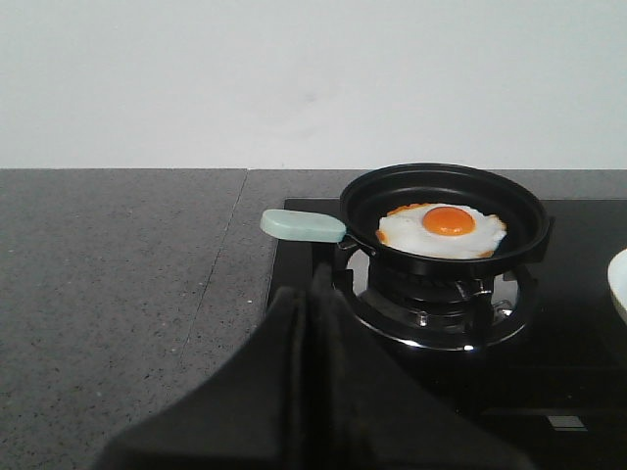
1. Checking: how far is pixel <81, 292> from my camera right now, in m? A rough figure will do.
Somewhere near 0.45 m.
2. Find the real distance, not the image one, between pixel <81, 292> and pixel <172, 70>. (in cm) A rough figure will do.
Straight line: 31 cm.
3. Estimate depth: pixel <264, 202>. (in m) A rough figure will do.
Its depth is about 0.60 m.
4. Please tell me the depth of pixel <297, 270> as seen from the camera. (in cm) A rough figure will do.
The depth is 47 cm.
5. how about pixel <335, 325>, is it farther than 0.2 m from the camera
no
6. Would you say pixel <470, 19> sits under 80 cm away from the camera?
yes
